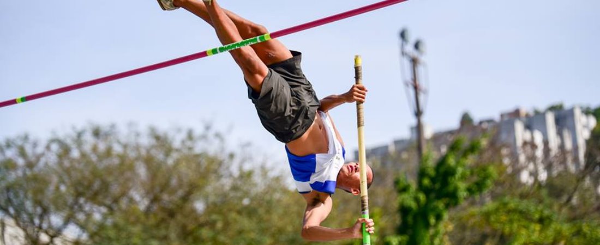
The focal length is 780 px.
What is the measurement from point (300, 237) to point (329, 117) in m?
12.8

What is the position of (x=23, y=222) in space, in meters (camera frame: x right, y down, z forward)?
(-6.33, 2.29, 17.86)

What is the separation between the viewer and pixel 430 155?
665 inches

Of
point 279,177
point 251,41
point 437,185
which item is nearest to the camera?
point 251,41

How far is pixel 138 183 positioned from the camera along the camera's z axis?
18.3m

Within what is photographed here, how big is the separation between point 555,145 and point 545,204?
29261 millimetres

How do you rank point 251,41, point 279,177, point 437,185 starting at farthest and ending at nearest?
point 279,177, point 437,185, point 251,41

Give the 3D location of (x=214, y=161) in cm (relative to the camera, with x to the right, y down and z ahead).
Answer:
(-208, 94, 1889)

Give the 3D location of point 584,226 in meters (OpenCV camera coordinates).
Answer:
(6.90, 2.52, 18.94)

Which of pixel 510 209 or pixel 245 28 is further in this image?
pixel 510 209

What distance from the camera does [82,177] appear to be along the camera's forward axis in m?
17.8

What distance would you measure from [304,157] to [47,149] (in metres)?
13.4

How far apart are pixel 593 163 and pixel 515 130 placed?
71.1 feet

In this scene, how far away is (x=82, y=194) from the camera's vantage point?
17.8 m

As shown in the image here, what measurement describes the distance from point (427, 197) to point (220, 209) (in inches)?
200

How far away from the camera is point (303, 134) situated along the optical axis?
19.1 ft

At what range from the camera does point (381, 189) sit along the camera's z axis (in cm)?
2828

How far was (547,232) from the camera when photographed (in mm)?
18438

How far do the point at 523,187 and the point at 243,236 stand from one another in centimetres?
1347

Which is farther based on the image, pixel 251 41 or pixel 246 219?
pixel 246 219

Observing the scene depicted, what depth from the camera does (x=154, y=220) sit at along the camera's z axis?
59.0 ft

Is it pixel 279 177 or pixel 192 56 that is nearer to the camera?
pixel 192 56

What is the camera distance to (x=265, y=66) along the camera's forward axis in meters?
5.29
